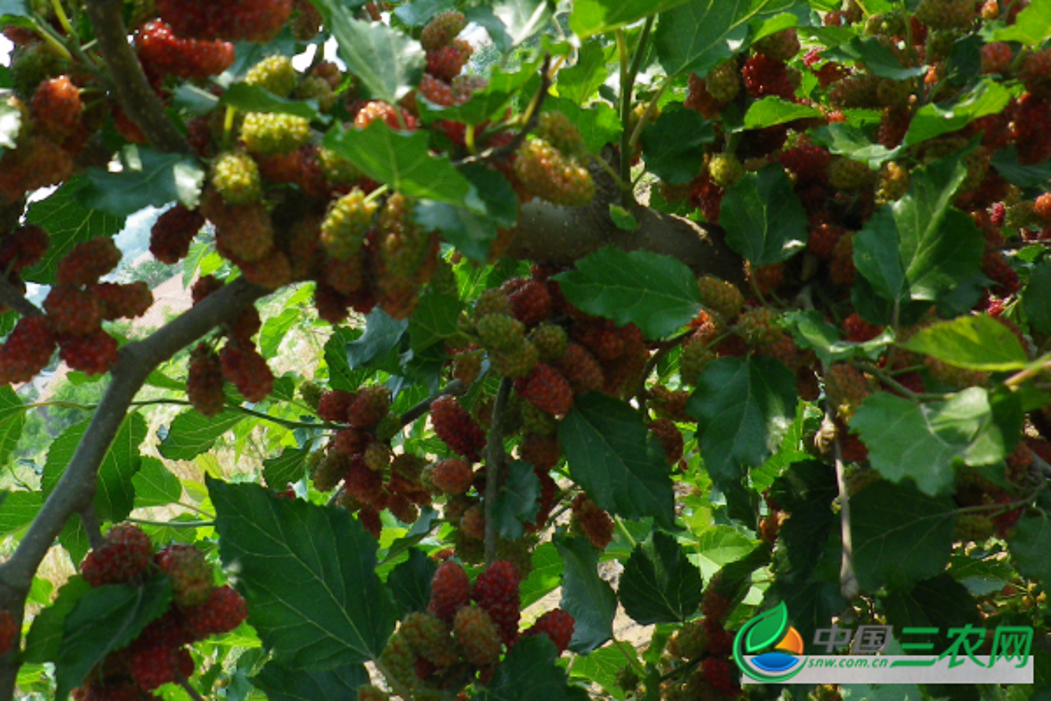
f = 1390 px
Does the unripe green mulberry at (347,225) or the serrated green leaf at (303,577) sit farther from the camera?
The serrated green leaf.

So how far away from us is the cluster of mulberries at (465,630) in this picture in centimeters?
42.6cm.

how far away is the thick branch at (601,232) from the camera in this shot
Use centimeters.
51.3cm.

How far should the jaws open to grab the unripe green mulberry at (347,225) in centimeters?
1.2cm.

